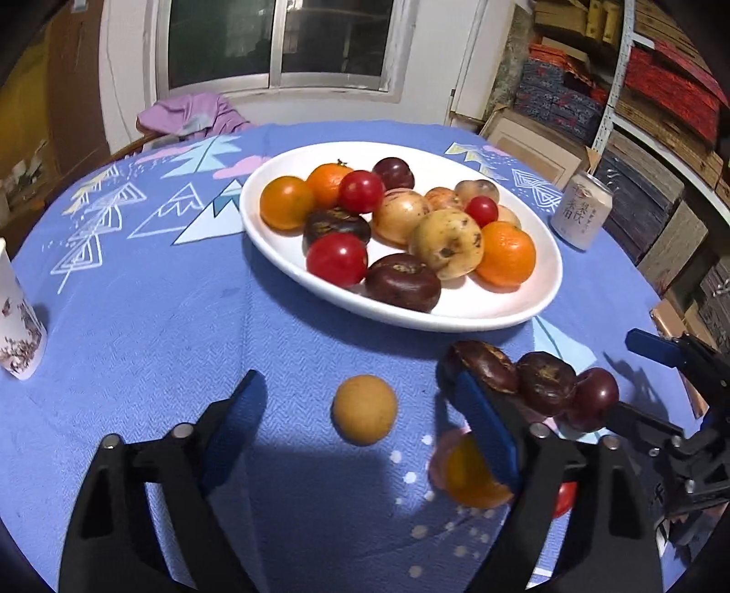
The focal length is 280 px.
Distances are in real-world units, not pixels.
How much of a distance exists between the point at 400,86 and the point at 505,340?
137.6 cm

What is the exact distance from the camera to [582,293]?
0.703ft

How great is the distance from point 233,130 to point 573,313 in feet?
2.995

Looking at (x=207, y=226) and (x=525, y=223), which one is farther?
(x=525, y=223)

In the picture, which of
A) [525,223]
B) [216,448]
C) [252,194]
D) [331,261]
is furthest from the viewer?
[525,223]

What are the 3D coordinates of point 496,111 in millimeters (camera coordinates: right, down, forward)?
(716, -998, 1109)

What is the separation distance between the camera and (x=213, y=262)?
0.176m

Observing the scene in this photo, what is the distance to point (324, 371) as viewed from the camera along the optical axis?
0.136 m

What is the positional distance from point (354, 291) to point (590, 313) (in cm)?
22.5

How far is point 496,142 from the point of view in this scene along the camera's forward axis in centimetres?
114.9

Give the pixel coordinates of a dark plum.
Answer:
(596,397)

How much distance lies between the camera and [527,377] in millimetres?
109

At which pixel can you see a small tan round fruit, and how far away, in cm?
[364,409], 10.5 cm

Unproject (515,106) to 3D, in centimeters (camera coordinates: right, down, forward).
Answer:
(86.8, -109.1, 111.5)

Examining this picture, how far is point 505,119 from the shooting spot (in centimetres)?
108.1

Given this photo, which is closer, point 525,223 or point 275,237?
point 275,237

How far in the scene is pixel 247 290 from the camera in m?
0.164

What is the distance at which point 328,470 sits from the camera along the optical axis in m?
0.104

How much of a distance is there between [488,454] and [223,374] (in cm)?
12.2

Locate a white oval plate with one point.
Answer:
[274, 237]

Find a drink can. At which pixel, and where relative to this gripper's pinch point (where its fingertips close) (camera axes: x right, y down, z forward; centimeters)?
(581, 211), offset (25.9, -14.0, 11.1)

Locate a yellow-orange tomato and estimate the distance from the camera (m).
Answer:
[466,475], 0.083 m

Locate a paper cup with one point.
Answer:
[16, 319]
